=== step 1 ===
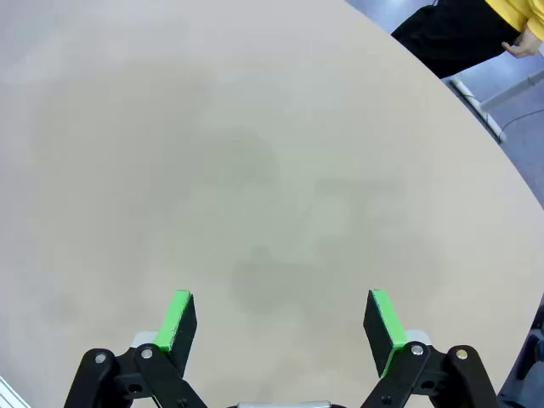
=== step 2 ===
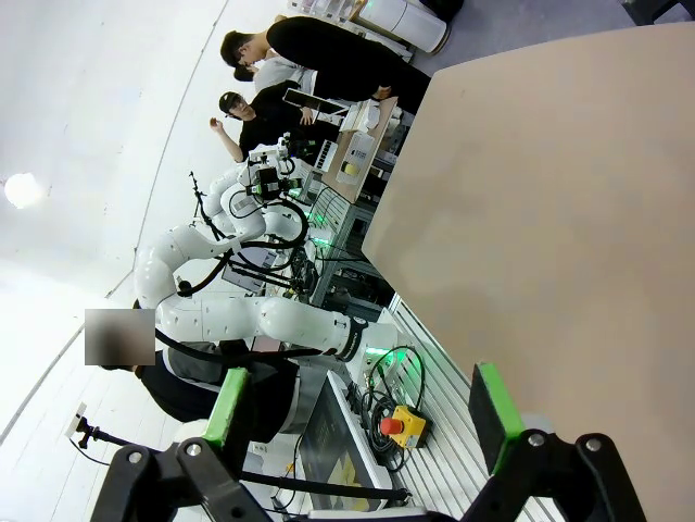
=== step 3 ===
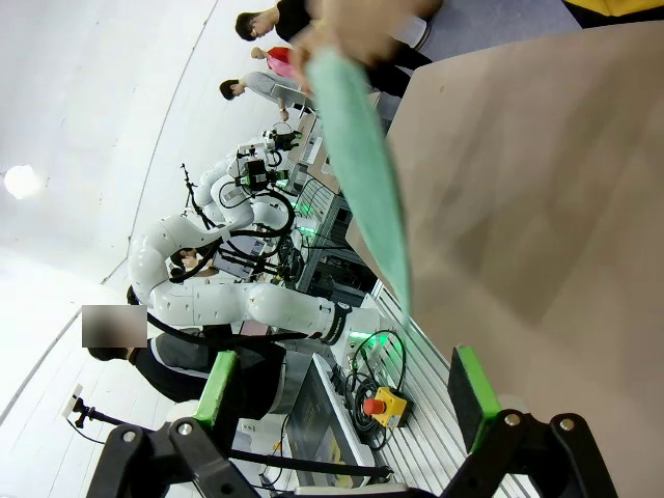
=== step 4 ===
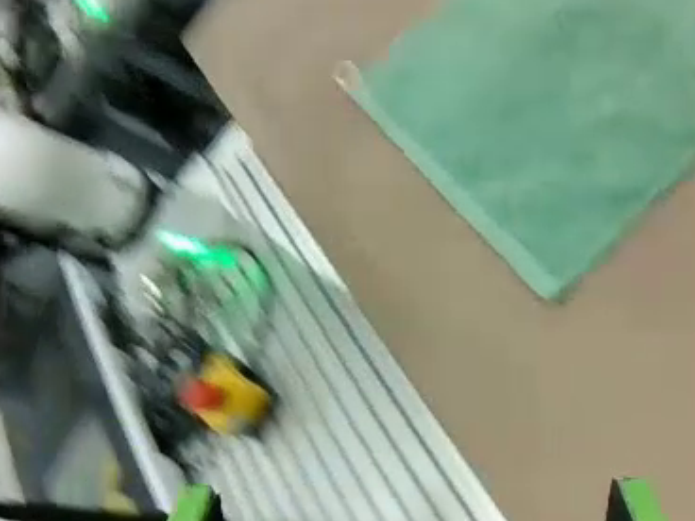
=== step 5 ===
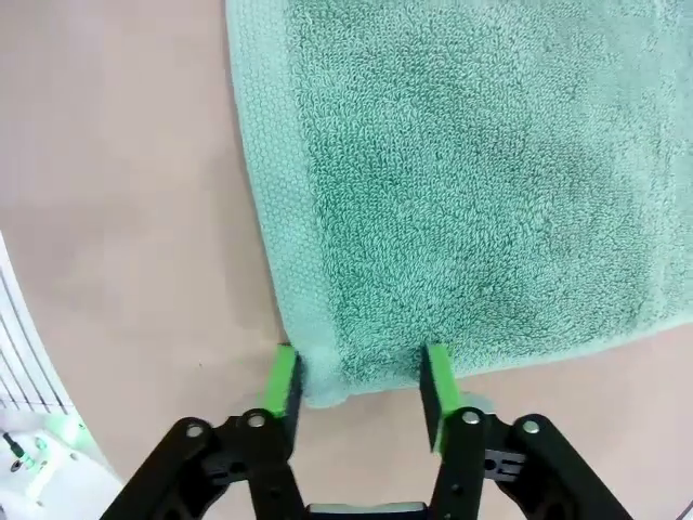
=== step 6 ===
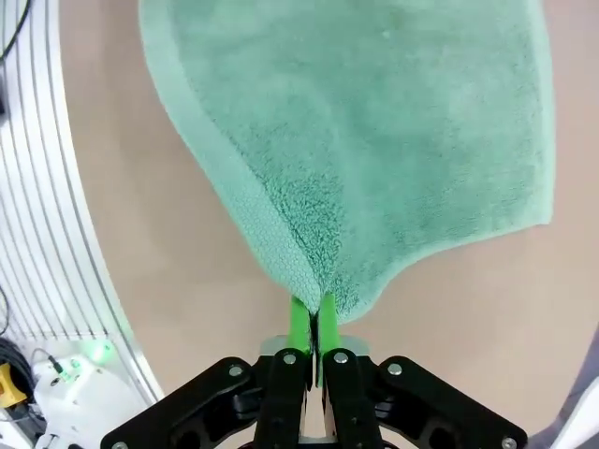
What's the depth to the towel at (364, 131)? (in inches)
approx. 9 inches
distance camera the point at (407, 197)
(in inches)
approx. 10 inches
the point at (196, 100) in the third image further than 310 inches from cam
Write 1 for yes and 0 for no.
0
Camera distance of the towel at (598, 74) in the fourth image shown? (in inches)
approx. 21 inches
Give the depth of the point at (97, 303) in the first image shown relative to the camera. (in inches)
approx. 9 inches
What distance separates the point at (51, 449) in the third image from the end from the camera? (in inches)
approx. 41 inches
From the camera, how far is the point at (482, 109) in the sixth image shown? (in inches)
approx. 9 inches
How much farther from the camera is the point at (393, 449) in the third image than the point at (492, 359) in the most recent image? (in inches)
19 inches
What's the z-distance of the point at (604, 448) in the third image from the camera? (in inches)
approx. 11 inches
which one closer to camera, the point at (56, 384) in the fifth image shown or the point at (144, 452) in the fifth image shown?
the point at (144, 452) in the fifth image shown
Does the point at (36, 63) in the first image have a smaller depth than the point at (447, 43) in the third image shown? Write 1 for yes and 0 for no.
1
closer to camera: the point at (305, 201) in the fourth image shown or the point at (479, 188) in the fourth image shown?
the point at (479, 188) in the fourth image shown
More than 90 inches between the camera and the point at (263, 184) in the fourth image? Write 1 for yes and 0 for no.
0
